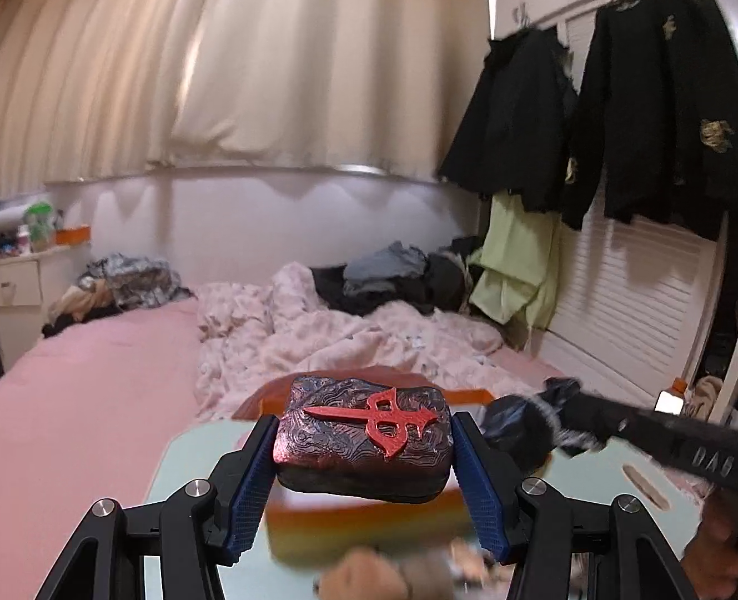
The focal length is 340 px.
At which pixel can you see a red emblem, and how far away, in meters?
(391, 436), 0.098 meters

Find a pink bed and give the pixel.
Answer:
[60,398]

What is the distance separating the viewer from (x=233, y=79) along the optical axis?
1132 millimetres

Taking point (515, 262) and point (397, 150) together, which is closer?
point (515, 262)

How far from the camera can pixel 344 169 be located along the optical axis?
4.481 ft

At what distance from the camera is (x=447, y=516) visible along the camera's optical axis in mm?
219

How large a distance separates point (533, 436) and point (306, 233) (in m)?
1.363

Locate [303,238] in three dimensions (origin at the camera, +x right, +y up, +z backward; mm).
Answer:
(-276, 263, -1425)

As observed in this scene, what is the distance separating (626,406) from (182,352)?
1004 mm

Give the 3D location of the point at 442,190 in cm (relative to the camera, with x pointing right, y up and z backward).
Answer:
(33.8, 51.0, -151.5)

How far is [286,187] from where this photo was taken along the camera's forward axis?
135.5 centimetres

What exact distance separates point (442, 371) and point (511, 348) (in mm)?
622

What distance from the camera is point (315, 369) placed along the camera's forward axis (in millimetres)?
644

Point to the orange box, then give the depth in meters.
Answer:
[366, 526], 0.198 meters

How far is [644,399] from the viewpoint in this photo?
0.704 metres

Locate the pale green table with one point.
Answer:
(188, 465)

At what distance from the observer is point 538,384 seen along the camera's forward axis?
93.4cm

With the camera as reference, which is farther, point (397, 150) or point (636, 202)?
point (397, 150)

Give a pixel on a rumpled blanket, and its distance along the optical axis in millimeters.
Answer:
(344, 343), 707 millimeters

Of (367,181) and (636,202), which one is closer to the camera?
(636,202)

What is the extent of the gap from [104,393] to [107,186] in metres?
1.034

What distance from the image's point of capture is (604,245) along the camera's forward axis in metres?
0.878
